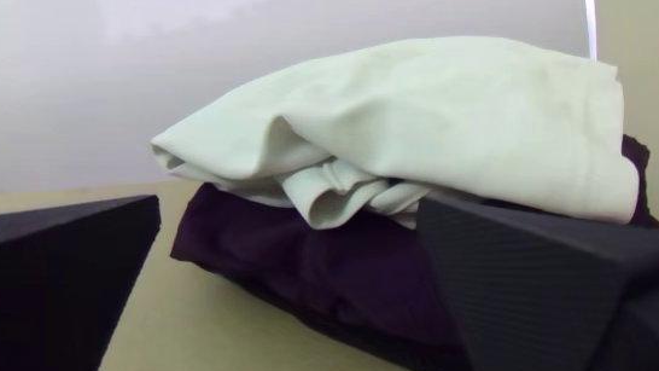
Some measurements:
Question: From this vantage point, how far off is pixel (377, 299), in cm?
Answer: approximately 20.8 cm

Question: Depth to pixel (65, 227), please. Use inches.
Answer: approximately 2.6 in

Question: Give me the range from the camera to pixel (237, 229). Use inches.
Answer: approximately 10.5 in

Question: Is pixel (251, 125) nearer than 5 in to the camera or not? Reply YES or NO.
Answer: NO

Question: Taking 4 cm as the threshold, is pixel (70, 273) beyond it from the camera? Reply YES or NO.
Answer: YES

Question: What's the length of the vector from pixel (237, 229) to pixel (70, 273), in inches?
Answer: approximately 7.9 in

